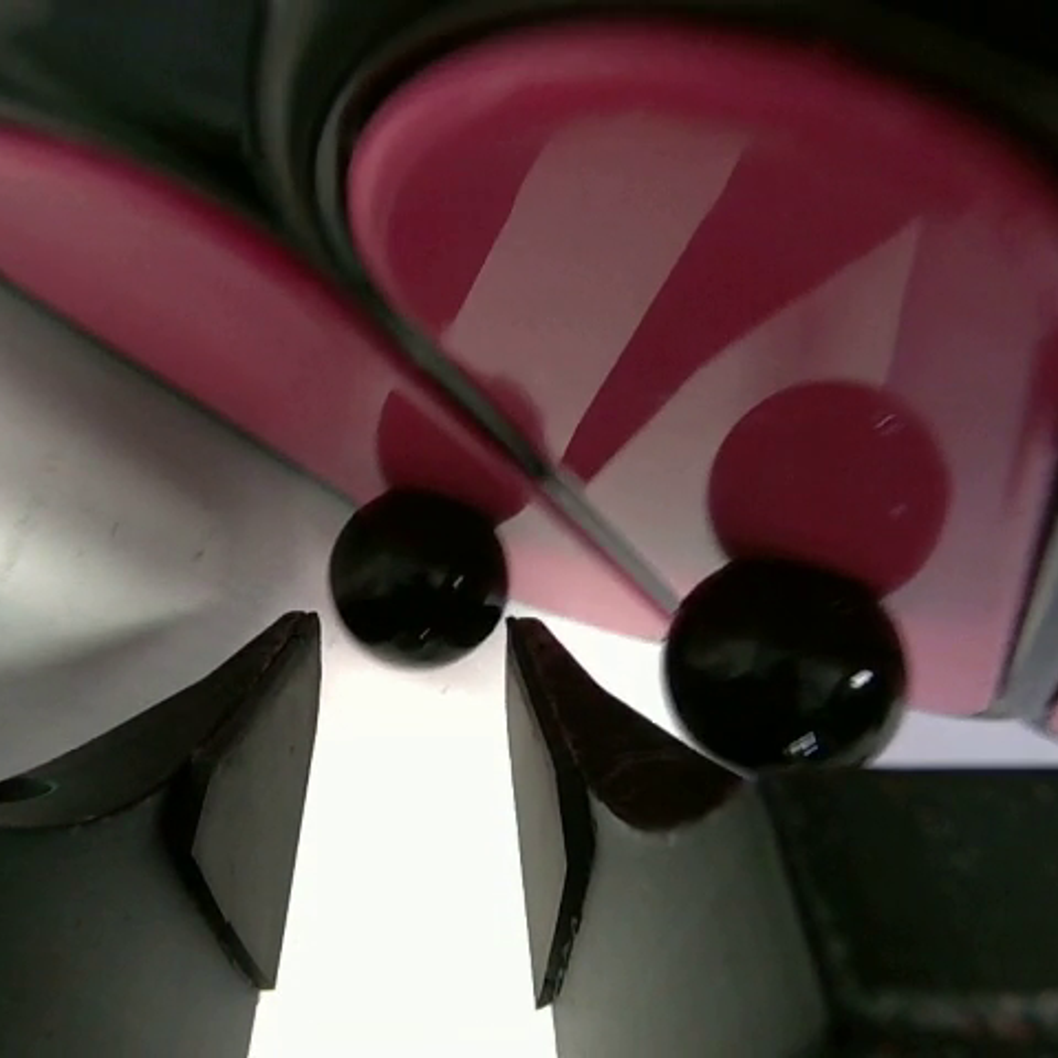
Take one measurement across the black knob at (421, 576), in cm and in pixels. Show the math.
Physical span ≈ 2.9 cm
Edges: (331, 576), (505, 576)
Span in the image = 505 - 331 = 174 px
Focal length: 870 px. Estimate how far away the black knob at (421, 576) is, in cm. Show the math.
Depth = focal length * physical span / span in the image = 870 * 2.9 / 174 = 14.5 cm
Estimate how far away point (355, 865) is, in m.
0.207
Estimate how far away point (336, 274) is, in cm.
7.9
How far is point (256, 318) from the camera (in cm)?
9.4
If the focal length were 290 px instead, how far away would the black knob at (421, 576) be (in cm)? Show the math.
Depth = focal length * physical span / span in the image = 290 * 2.9 / 174 = 4.8 cm
